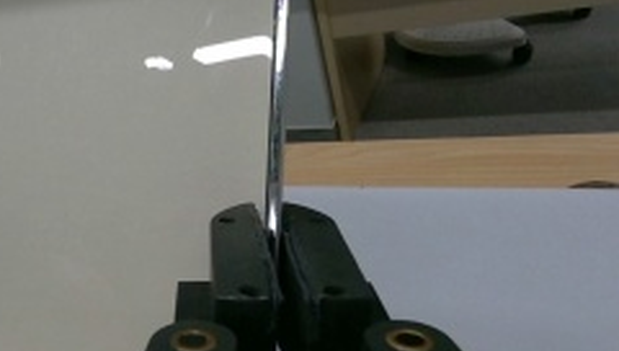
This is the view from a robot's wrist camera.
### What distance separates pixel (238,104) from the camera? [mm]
127

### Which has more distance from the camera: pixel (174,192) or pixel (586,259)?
pixel (586,259)

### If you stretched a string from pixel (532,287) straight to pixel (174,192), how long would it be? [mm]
234

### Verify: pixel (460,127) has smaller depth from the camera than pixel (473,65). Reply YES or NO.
YES

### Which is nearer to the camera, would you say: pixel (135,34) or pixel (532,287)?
pixel (135,34)

